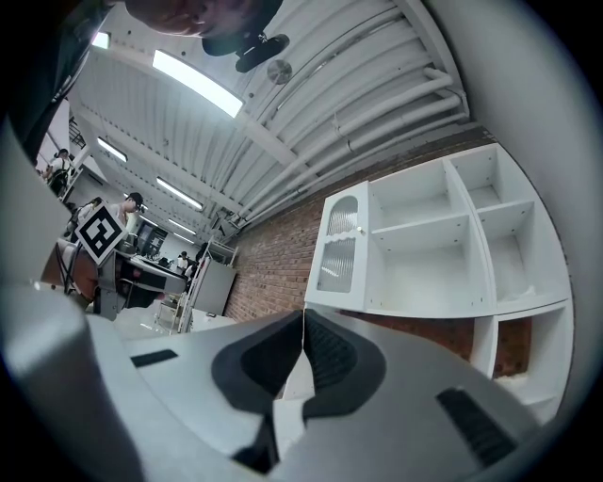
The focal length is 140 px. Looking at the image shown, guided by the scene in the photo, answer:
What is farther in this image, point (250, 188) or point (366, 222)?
point (250, 188)

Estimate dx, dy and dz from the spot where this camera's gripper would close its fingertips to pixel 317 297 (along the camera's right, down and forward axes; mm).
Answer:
(57, 202, 502)

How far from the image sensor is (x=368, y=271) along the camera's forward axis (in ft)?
1.68

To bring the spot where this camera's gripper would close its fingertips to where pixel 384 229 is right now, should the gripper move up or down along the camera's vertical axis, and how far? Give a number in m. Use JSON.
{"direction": "up", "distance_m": 0.098}

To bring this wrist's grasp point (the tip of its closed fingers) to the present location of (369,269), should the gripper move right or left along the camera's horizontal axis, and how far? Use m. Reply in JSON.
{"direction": "right", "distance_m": 0.255}

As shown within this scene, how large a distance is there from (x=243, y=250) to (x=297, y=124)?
2.36 metres

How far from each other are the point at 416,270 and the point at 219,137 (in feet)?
8.27

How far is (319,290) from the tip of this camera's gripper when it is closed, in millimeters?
544

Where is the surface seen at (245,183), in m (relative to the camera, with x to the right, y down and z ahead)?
(-1.066, -1.007, 2.305)

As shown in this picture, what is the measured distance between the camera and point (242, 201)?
2.84 metres

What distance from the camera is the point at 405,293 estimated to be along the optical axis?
56.2 cm

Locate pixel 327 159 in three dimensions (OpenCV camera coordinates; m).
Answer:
(0.207, -0.776, 1.257)

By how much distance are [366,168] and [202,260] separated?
2.91 m

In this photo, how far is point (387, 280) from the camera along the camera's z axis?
0.65 metres

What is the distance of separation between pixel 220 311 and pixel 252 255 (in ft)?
3.58

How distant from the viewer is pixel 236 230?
10.915ft

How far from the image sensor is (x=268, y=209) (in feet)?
7.17

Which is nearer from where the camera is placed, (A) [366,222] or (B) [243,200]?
(A) [366,222]

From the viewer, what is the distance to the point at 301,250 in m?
1.38

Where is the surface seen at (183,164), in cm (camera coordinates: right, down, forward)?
(-235.2, -145.7, 203.7)

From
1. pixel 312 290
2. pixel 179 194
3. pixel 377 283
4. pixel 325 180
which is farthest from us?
pixel 179 194

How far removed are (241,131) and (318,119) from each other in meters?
0.87

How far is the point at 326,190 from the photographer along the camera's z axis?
5.123ft

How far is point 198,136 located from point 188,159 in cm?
67.7

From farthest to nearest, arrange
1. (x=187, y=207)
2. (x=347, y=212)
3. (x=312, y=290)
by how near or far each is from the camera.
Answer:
(x=187, y=207), (x=347, y=212), (x=312, y=290)

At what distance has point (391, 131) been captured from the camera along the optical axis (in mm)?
847
